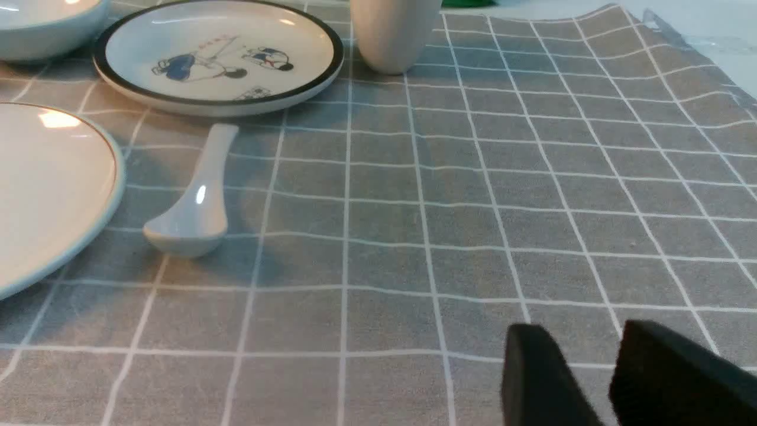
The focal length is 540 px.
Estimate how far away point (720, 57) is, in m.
0.577
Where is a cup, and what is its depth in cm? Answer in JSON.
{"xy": [392, 22], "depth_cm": 43.4}
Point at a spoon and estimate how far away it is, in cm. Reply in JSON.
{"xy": [187, 229], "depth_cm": 28.7}
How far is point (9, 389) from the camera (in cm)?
23.1
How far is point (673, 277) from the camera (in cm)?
32.4
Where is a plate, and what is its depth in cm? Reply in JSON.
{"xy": [211, 58], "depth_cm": 45.4}
